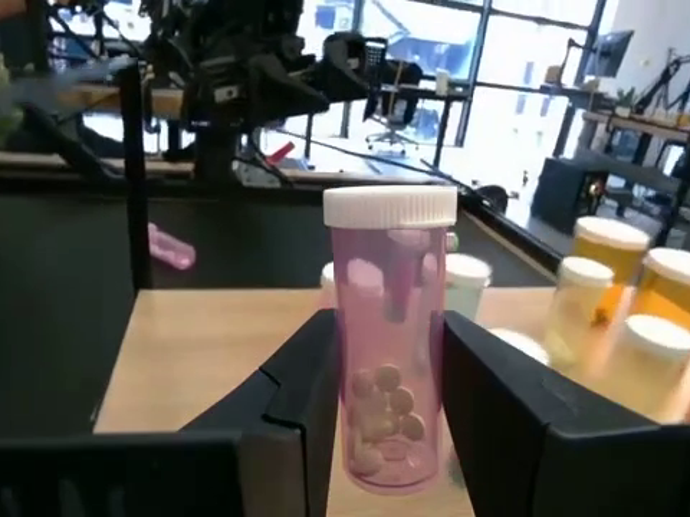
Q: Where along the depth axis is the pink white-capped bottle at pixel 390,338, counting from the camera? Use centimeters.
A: Approx. 9.3 centimeters.
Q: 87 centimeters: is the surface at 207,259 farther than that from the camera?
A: No.
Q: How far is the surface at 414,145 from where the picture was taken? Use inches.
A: Approx. 147.3 inches.
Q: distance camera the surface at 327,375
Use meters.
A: Approx. 0.073 meters.
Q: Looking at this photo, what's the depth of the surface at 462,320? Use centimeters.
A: Approx. 10.0 centimeters.
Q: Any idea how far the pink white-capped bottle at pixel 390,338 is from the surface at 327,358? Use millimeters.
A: Approx. 17 millimeters.
